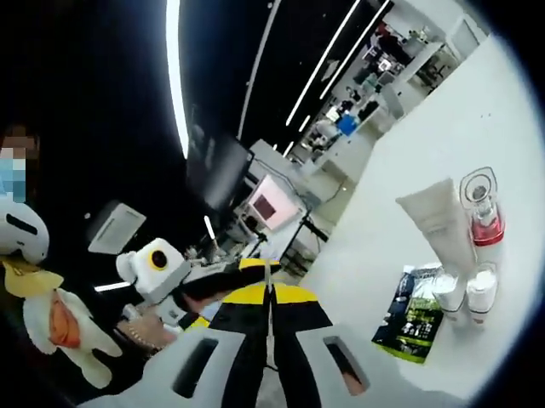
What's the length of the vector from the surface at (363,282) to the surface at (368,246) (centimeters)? About 11.7 centimeters apart.
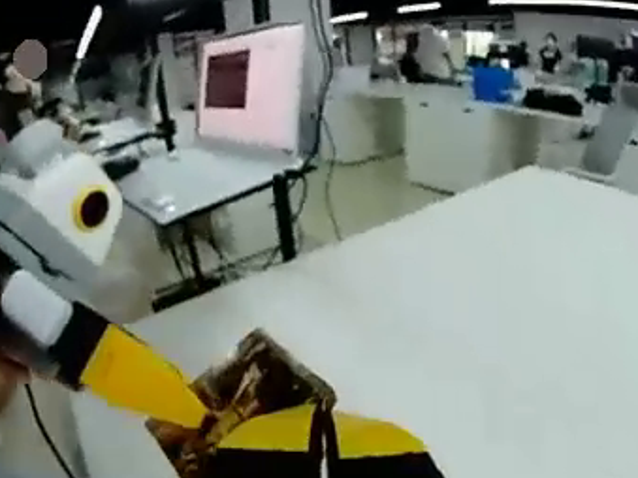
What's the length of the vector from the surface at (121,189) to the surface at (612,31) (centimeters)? About 558.4 centimeters apart.
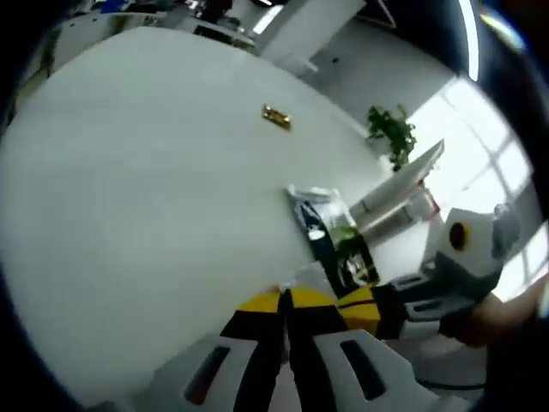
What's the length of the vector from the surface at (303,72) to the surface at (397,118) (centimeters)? About 77.0 centimeters apart.
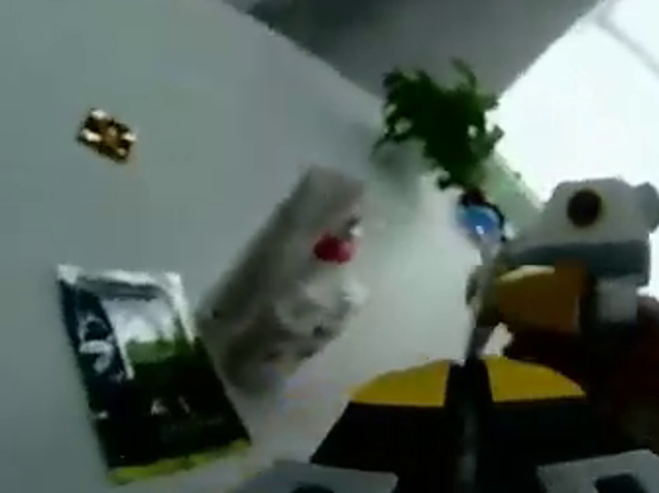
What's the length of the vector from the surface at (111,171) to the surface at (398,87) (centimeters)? About 88.3 centimeters apart.
